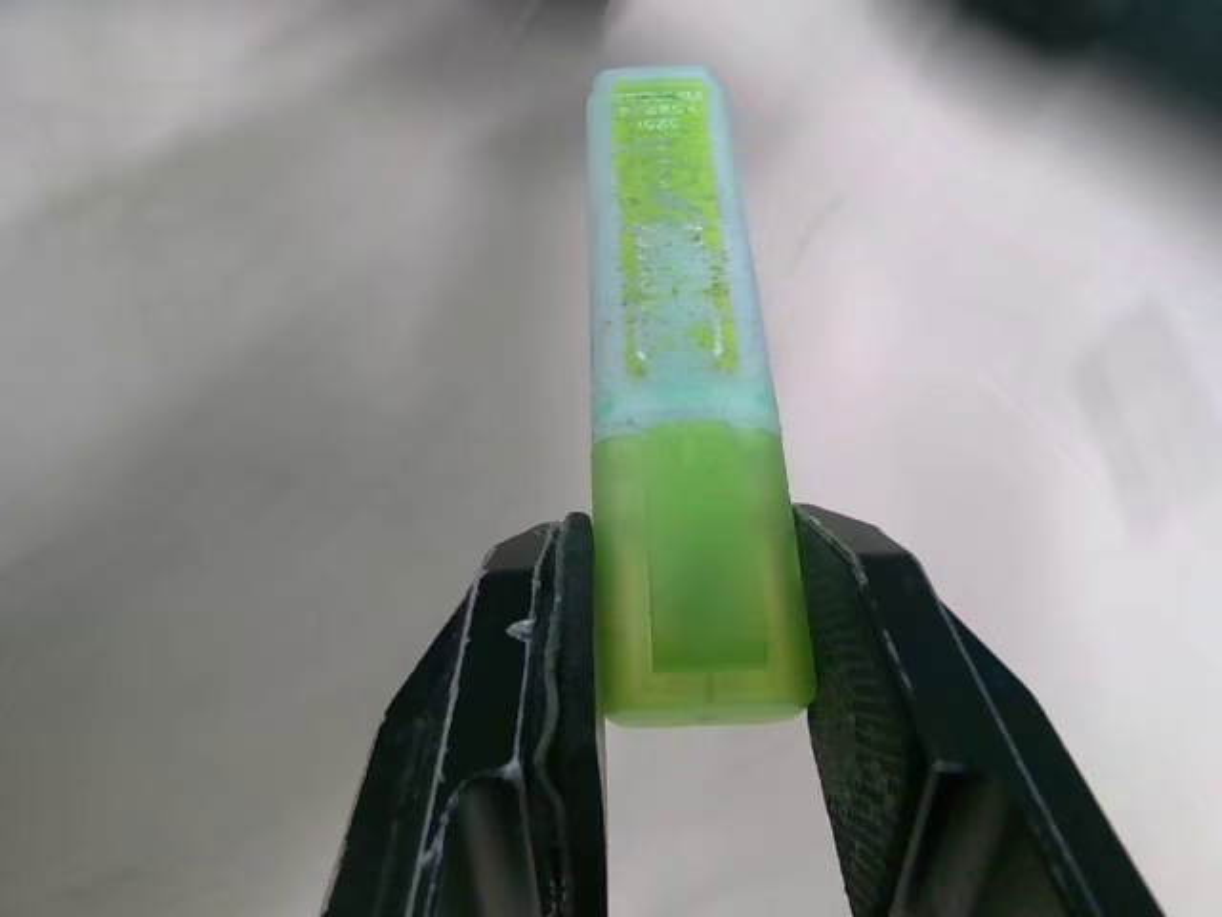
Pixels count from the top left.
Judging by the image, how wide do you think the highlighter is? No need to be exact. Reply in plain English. The real width of the highlighter is roughly 0.02 m.
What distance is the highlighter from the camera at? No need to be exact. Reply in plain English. The z-distance from the camera to the highlighter is 0.09 m.
